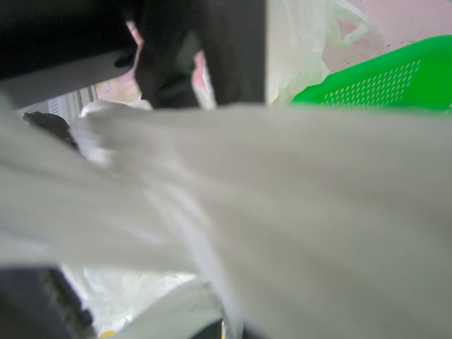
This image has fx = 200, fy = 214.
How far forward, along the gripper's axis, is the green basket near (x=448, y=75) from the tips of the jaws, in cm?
approximately 22.5 cm
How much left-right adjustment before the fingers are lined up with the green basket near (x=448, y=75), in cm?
right: 29.3 cm
